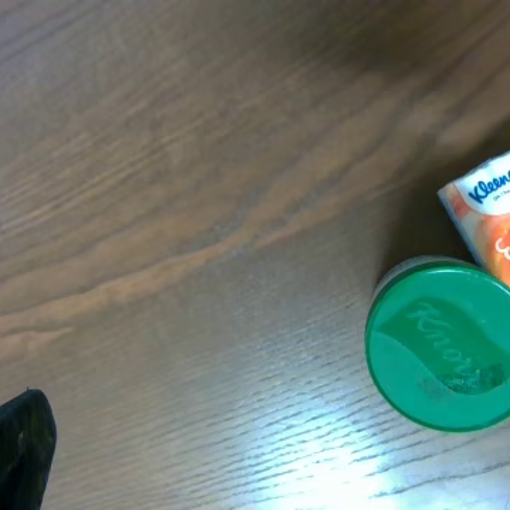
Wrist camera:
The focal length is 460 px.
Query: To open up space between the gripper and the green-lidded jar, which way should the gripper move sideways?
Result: left
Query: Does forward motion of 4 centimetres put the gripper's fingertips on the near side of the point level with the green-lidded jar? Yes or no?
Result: yes
